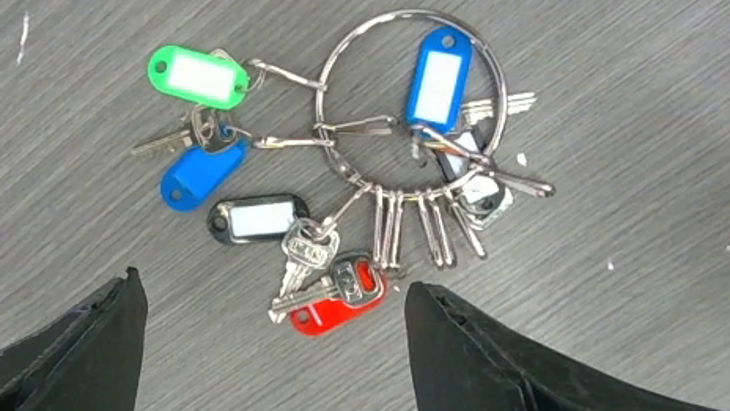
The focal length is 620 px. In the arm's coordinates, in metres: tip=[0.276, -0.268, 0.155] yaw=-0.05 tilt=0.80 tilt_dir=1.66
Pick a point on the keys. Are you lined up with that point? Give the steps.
Keys: at (332, 244)
Spot straight below the gripper: (324, 233)
Error right in the picture ≈ 0.004 m
Error up in the picture ≈ -0.006 m
Picture right, in the arm's axes = (cos(yaw), sin(yaw)) = (cos(-0.05), sin(-0.05)) = (0.999, -0.050)
Picture up, in the arm's axes = (-sin(yaw), cos(yaw)) = (0.050, 0.999)
Move = error right · picture right + error up · picture up = 0.004 · (0.999, -0.050) + (-0.006) · (0.050, 0.999) = (0.004, -0.006) m
Goal = tip + move = (0.276, -0.268) + (0.004, -0.006) = (0.280, -0.274) m
Distance to move = √(0.004² + (-0.006)²) = 0.007 m
Lined up (within 0.02 m)? 0.007 < 0.02, so yes
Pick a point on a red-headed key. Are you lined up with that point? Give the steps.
Red-headed key: at (324, 315)
Spot straight below the gripper: (324, 233)
Error right in the picture ≈ 0.001 m
Error up in the picture ≈ -0.039 m
Picture right, in the arm's axes = (cos(yaw), sin(yaw)) = (cos(-0.05), sin(-0.05)) = (0.999, -0.050)
Picture up, in the arm's axes = (-sin(yaw), cos(yaw)) = (0.050, 0.999)
Move = error right · picture right + error up · picture up = 0.001 · (0.999, -0.050) + (-0.039) · (0.050, 0.999) = (-0.001, -0.039) m
Goal = tip + move = (0.276, -0.268) + (-0.001, -0.039) = (0.275, -0.307) m
Distance to move = √((-0.001)² + (-0.039)²) = 0.039 m
Lined up (within 0.02 m)? 0.039 ≥ 0.02, so no
